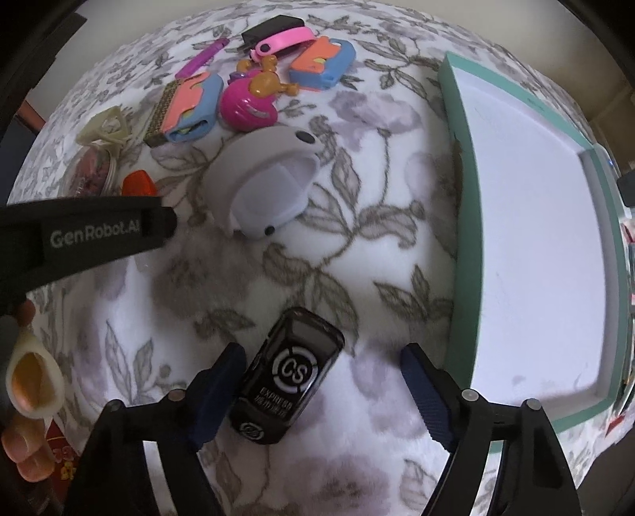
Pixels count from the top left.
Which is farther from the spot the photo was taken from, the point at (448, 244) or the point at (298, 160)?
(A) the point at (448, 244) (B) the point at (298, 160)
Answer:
(A) the point at (448, 244)
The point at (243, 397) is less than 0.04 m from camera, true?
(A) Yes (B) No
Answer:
(B) No
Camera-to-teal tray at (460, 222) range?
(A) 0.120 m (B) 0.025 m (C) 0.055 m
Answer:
(A) 0.120 m
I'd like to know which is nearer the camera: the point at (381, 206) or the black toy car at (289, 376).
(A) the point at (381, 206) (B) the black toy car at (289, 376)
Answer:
(B) the black toy car at (289, 376)
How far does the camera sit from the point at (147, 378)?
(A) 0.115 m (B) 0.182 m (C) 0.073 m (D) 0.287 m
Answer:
(A) 0.115 m
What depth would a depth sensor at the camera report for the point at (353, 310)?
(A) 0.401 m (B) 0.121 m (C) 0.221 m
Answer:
(B) 0.121 m
